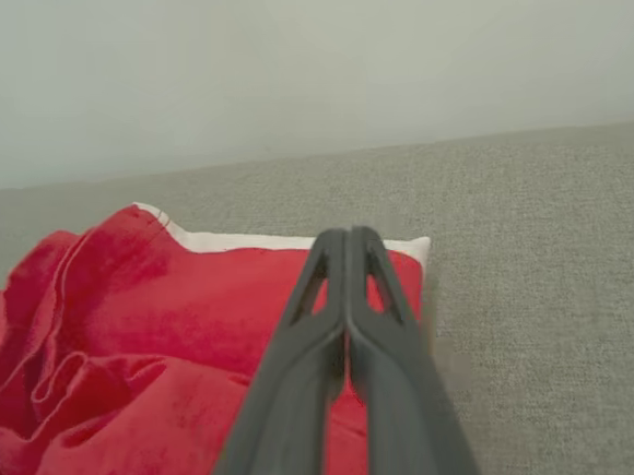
does the surface at 153,468 sit closer to the lens than the surface at 365,61 does
Yes.

Estimate the distance between the camera and the surface at 367,198. I need it in m. Just the number.
0.331

I'm checking: the surface at 122,280 further than 0.6 metres from the camera?
No.

